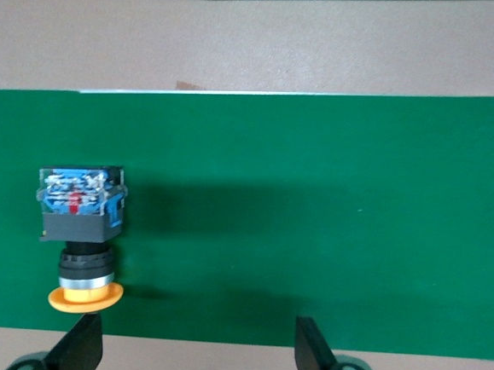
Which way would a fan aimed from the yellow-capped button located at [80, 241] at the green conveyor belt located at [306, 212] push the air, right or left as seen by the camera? right
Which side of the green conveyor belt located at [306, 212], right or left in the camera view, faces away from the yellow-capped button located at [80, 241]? right
